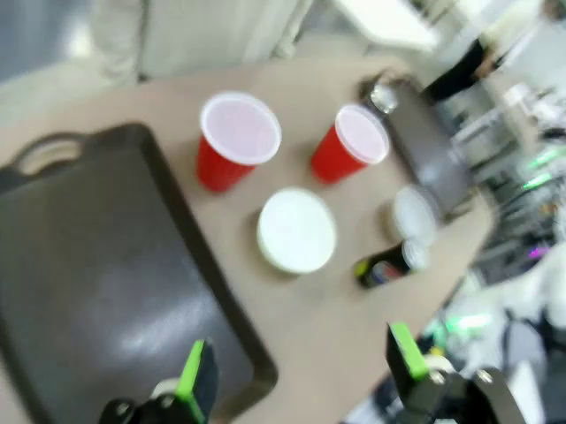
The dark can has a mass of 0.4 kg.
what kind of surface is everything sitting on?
A beige tabletop
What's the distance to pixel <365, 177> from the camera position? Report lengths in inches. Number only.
23.4
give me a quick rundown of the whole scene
A beige table holds a large dark griddle-like tray, two red cups with white insides, white bowl-like containers and a small dark can, with another dark pan toward the far end. Green-tipped gripper fingers show at the bottom edge. The background is blurry, with a light couch-like seat, a person at the upper right and clutter on the right.
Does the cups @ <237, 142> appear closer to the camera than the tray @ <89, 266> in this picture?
no
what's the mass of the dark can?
The dark can's mass is 0.4 kg.
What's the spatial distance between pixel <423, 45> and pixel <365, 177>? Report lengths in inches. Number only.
38.4
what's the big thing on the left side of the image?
It's a large dark rectangular tray or griddle with a loop handle.
